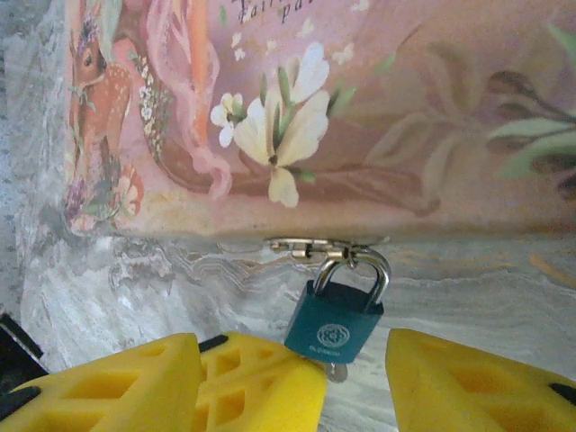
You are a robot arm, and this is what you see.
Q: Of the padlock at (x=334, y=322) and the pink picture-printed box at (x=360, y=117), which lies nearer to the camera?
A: the pink picture-printed box
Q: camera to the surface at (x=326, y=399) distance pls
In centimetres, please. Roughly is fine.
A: I'd say 17 cm.
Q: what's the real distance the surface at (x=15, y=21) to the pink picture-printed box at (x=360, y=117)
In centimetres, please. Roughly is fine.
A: Around 67 cm.
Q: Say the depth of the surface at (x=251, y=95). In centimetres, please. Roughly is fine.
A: About 8 cm from the camera.
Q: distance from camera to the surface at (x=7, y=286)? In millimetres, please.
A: The camera is 554 mm from the surface at (x=7, y=286).
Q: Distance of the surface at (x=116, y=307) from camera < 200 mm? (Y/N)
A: N.
